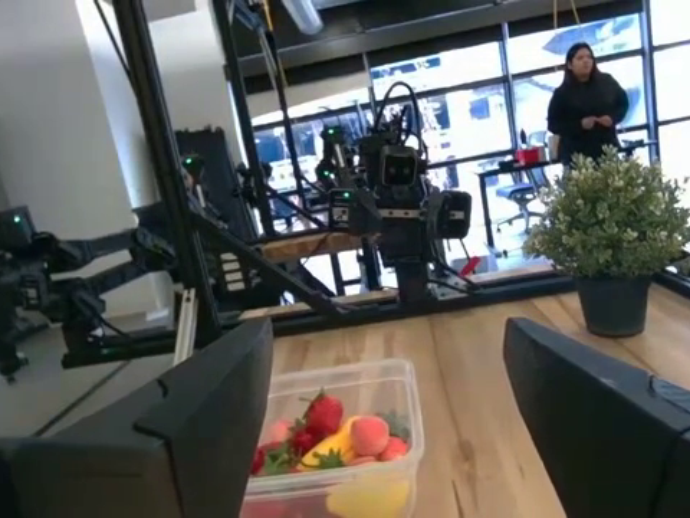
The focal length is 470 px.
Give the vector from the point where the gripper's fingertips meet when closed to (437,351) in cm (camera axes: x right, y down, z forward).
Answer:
(10.9, 10.4, 50.4)

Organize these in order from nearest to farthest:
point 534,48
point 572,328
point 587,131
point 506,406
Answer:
point 506,406 < point 572,328 < point 587,131 < point 534,48

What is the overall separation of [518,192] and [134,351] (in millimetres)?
3607

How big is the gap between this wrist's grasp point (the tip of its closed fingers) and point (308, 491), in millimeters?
264

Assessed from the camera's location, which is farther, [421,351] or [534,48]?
[534,48]

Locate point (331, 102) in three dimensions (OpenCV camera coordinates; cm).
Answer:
(-12.4, -143.5, 431.5)

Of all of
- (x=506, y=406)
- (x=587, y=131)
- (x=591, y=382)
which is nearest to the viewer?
(x=591, y=382)

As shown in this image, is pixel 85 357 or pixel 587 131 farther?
pixel 587 131

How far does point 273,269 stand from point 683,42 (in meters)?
4.663

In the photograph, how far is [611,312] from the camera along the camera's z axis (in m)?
0.534

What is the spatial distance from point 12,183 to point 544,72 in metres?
4.604

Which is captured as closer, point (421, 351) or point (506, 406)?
point (506, 406)

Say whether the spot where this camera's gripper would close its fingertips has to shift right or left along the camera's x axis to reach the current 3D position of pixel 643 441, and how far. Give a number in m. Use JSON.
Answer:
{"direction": "right", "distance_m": 0.028}

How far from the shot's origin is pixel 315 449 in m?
0.393

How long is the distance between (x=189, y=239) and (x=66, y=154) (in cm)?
369.3

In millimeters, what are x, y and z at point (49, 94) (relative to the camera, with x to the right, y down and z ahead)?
(-2317, -1291, 3702)

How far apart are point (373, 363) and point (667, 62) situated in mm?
4749

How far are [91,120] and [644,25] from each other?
4694mm

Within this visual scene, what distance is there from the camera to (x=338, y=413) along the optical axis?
41.8 centimetres

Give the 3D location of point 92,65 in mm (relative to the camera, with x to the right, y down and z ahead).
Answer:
(-1953, -1497, 3649)

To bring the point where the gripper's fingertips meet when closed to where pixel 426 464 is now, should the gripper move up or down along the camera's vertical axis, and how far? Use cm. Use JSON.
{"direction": "down", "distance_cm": 15.8}

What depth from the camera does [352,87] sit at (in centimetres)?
429.5

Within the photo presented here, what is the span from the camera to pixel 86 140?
12.305ft

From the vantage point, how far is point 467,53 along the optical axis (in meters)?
4.140

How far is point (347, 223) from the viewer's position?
0.606 m

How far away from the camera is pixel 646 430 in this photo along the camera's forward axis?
0.208 feet

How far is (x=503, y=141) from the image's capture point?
4.179 metres
